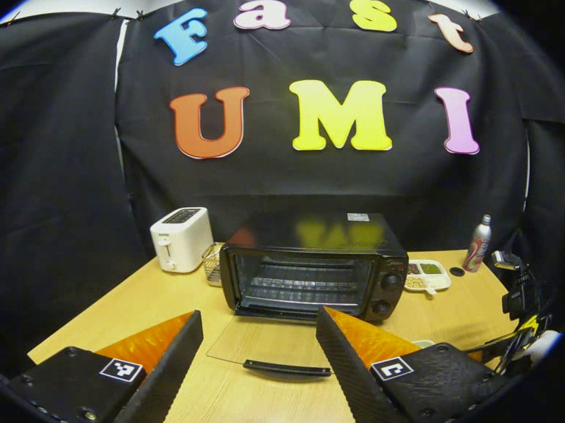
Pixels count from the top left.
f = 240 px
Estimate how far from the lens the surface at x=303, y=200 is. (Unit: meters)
0.758 m

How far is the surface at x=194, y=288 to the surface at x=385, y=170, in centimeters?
68.6 cm

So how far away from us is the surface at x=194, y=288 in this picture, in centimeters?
52.5 cm

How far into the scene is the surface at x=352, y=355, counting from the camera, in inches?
3.4 in

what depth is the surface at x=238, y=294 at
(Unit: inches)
16.7 in

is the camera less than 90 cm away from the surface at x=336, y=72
yes

